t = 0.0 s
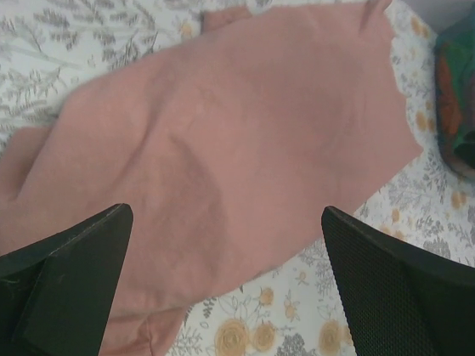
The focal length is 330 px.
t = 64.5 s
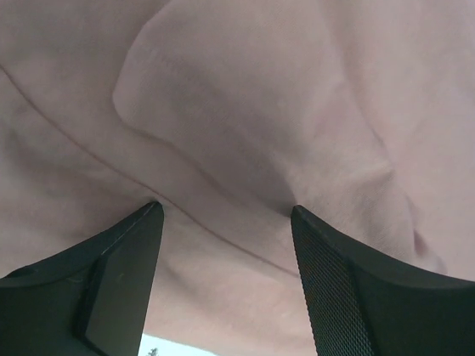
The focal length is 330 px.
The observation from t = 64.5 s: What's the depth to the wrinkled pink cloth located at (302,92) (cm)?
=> roughly 13.8 centimetres
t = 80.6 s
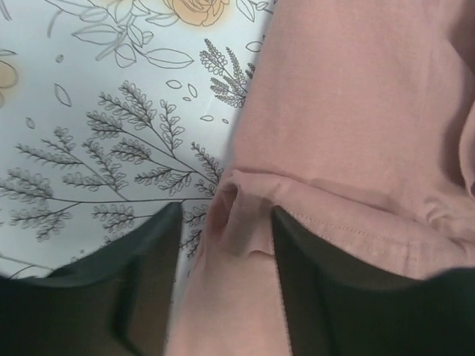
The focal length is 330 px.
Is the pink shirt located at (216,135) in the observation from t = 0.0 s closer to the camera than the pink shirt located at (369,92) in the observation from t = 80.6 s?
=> no
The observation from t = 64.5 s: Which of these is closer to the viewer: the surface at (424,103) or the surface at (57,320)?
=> the surface at (57,320)
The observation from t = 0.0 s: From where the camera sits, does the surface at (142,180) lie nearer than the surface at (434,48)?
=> yes
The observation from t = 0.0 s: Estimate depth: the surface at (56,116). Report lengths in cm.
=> roughly 24.7 centimetres
